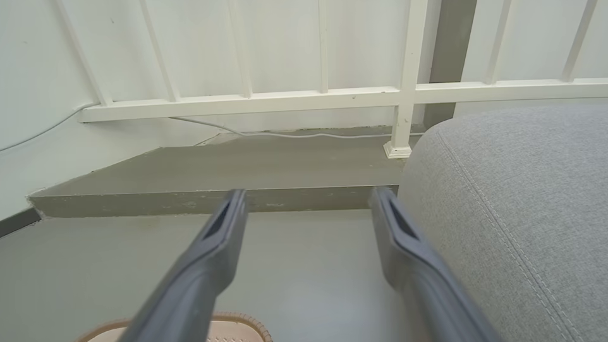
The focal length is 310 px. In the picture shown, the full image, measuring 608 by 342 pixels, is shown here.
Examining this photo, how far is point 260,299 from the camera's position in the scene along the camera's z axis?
0.604 metres

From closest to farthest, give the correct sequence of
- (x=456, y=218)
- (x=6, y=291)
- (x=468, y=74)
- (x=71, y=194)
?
(x=456, y=218)
(x=6, y=291)
(x=71, y=194)
(x=468, y=74)

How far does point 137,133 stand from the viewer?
96.0cm

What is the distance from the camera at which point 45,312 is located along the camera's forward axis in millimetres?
604

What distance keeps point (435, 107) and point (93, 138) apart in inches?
41.21

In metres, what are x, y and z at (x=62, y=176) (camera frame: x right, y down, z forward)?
(-0.699, 0.015, 0.864)

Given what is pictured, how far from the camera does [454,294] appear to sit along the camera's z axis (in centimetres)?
6.6

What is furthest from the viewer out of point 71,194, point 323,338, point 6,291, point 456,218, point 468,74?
point 468,74

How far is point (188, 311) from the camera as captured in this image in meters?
0.065

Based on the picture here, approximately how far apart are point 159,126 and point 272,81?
401mm

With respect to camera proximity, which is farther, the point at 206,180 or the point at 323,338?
the point at 206,180

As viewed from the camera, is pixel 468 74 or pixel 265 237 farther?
pixel 468 74

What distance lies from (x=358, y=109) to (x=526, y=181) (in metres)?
0.781

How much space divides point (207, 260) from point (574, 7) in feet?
3.518

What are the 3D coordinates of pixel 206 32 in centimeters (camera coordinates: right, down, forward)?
(-29.7, -42.1, 92.8)

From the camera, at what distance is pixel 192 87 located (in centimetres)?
101.5

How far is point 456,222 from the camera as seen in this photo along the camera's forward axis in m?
0.342

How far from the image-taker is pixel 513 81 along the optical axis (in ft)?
2.597

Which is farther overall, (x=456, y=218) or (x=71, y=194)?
(x=71, y=194)

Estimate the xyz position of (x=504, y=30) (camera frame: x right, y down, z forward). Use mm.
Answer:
(464, -325, 712)

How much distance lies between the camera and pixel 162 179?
2.805 feet

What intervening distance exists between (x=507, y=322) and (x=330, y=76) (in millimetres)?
891

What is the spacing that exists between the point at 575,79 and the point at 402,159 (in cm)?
46.6
